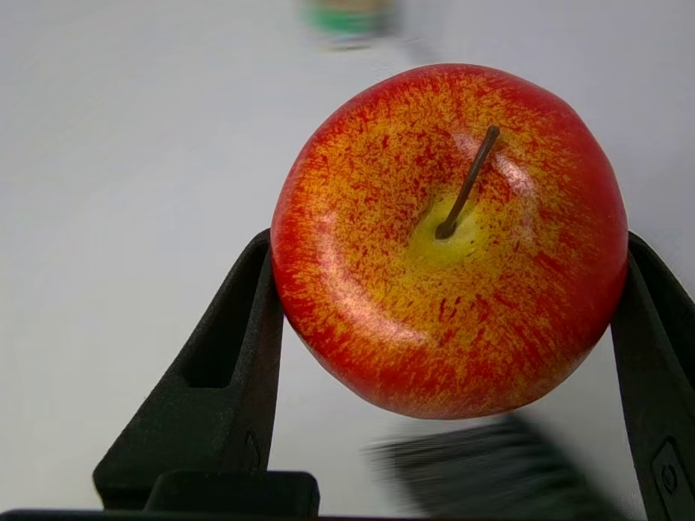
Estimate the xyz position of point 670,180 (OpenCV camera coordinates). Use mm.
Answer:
(218, -54, 302)

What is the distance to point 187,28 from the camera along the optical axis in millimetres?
433

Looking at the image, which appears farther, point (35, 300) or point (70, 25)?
point (70, 25)

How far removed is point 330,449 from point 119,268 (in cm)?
15.9

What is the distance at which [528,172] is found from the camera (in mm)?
92

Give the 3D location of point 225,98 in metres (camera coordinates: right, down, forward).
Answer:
(-0.092, -0.124, 0.381)

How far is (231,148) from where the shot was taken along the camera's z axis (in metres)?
0.351

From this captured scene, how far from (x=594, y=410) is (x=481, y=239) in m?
0.211

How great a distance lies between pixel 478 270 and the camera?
0.091 meters

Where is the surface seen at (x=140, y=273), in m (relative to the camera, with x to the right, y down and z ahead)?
(-0.117, 0.008, 0.288)

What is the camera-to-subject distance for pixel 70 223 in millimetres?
305

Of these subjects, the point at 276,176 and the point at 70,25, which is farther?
the point at 70,25

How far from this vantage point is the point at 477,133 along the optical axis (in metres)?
0.096

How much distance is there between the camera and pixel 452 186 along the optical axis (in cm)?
9.6

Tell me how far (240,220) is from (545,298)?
0.823 feet

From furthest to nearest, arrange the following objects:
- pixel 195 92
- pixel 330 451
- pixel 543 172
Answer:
pixel 195 92 > pixel 330 451 > pixel 543 172

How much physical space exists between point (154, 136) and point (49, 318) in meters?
0.146

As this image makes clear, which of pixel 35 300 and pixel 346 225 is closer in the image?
pixel 346 225

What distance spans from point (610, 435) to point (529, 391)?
196mm

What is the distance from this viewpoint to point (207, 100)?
37.9cm

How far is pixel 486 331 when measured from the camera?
0.088 metres

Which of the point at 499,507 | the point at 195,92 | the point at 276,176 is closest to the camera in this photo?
the point at 499,507

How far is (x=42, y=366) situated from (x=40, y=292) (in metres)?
0.044
